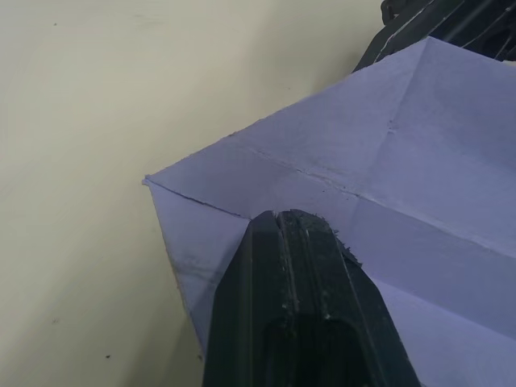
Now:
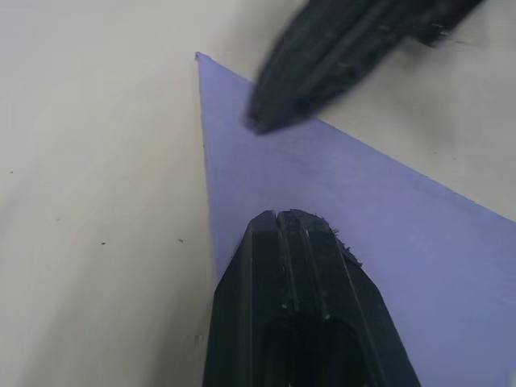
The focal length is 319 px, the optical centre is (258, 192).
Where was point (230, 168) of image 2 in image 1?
hidden
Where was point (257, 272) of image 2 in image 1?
on the gripper
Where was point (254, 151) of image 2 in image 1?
hidden
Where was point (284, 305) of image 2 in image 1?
on the gripper
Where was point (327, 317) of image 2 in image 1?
on the gripper
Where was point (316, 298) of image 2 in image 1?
on the gripper
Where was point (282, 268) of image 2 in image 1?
on the gripper
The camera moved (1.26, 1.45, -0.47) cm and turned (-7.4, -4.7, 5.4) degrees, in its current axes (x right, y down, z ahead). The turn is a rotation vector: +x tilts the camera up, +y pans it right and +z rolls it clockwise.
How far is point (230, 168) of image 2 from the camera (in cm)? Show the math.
In image 1: hidden, so can't triangulate
Depth: about 10.4 cm
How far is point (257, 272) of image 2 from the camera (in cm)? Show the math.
In image 1: it moves with the camera, so can't triangulate
Depth: about 6.3 cm
